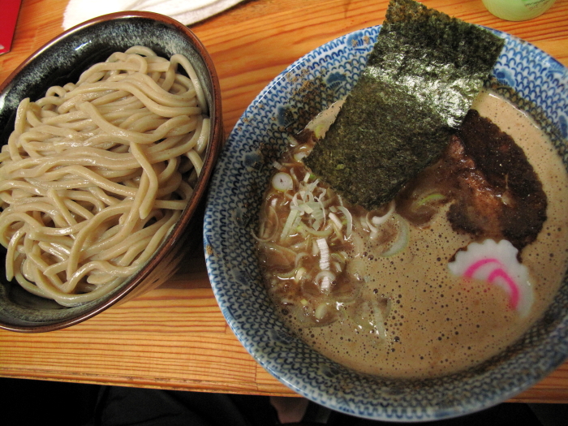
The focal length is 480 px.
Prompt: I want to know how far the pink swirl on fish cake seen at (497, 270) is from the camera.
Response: approx. 219mm

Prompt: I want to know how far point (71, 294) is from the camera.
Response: approx. 226mm

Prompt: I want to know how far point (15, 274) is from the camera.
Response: approx. 239mm

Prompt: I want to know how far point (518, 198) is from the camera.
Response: approx. 229mm

